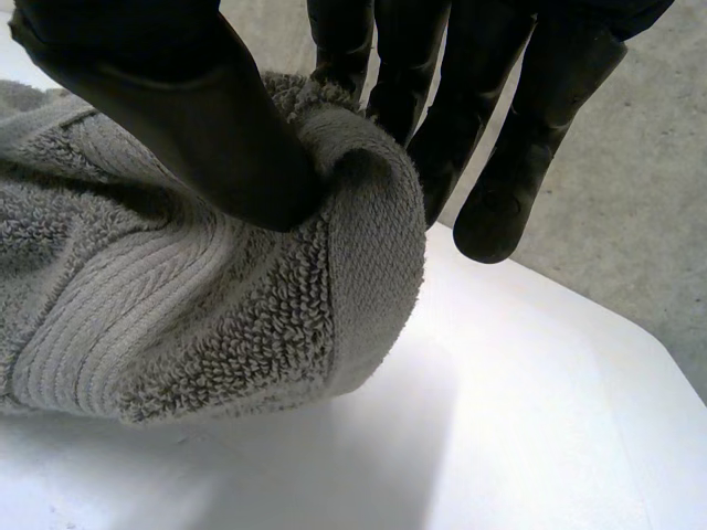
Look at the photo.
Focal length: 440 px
real distance pixel (679, 298) to pixel (643, 109): 26 centimetres
d(pixel (654, 269), pixel (613, 289)): 6 centimetres
sensor-to-pixel (643, 109) distance: 54 centimetres
3D dist pixel (567, 267) to pixel (655, 271): 11 centimetres
pixel (567, 267) depth (from camera): 63 centimetres
nearest pick (pixel (283, 24), pixel (655, 271)): Pixel (655, 271)
estimated depth of pixel (613, 289): 61 centimetres
